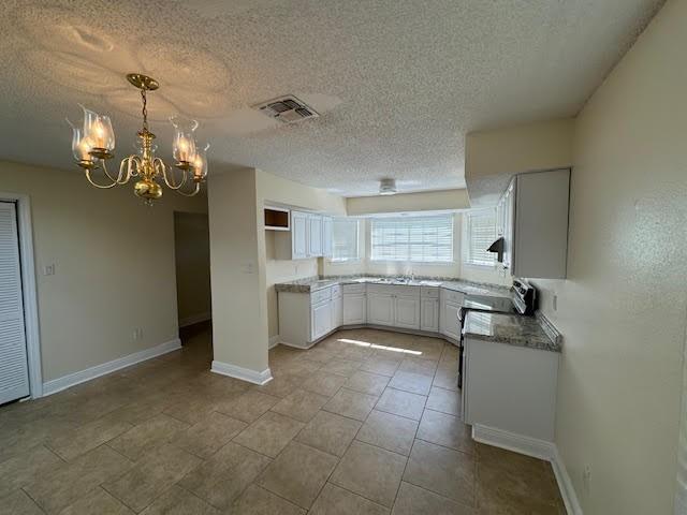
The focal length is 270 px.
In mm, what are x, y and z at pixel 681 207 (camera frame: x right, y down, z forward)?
(1083, -160, 860)

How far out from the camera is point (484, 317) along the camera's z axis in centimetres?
265

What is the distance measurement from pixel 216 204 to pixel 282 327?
6.92 feet

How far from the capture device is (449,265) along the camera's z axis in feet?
16.4

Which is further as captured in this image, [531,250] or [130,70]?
[531,250]

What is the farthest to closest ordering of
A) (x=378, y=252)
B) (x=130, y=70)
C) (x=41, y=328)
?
(x=378, y=252) → (x=41, y=328) → (x=130, y=70)

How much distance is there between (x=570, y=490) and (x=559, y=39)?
242cm

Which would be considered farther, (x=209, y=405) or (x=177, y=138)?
(x=209, y=405)

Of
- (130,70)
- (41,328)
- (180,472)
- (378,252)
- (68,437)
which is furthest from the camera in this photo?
(378,252)

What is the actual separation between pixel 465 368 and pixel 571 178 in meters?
1.62

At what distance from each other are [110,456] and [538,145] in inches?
155

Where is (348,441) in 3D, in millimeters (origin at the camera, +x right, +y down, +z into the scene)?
(40, 1512, 2203)

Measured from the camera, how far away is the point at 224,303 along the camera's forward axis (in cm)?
334

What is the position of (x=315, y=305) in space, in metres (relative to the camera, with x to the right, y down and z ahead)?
(-0.44, 0.74, 4.15)

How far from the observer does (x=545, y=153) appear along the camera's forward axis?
6.24 feet

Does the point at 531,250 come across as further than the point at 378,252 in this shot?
No

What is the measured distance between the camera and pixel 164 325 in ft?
13.3

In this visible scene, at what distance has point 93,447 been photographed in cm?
214

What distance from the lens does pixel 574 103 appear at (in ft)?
5.38

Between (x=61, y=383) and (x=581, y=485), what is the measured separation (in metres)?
4.77

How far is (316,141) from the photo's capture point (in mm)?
2254

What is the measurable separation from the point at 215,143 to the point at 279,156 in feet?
1.90

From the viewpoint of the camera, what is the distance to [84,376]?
126 inches
